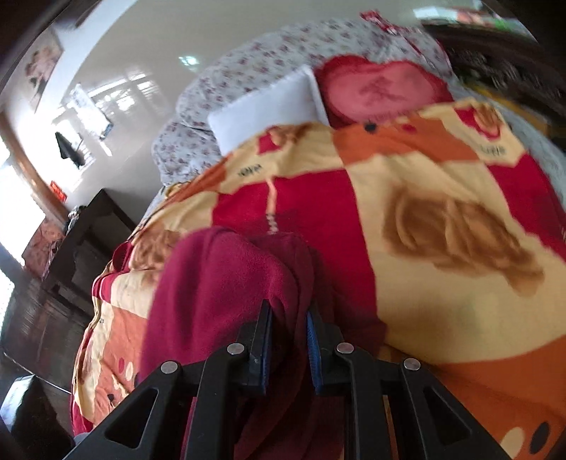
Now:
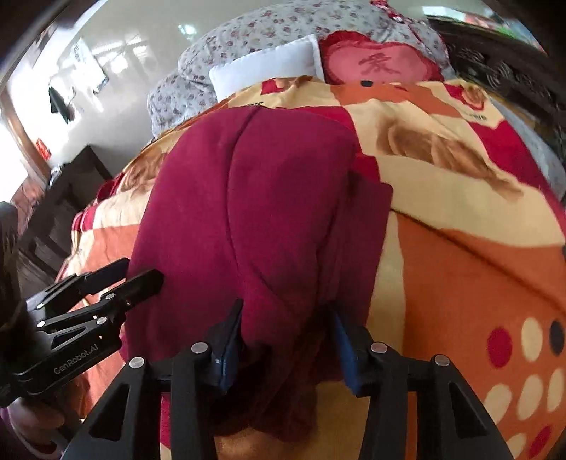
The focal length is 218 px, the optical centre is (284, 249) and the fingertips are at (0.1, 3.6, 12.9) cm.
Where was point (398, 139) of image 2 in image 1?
[407, 220]
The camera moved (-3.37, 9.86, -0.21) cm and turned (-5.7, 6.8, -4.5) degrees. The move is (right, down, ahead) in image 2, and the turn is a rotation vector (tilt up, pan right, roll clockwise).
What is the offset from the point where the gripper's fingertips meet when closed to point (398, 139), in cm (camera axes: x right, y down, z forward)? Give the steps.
In image 1: (407, 220)
Lens distortion: too large to triangulate
Depth by eye ≈ 23.2 cm
Right of the camera ≈ 15.0 cm
Down from the camera ≈ -14.4 cm
Offset = (right, down, depth) − fingertips = (15.0, -14.4, 23.2) − (0.1, 3.6, 12.9) = (14.9, -18.0, 10.3) cm
Between the fingers? no
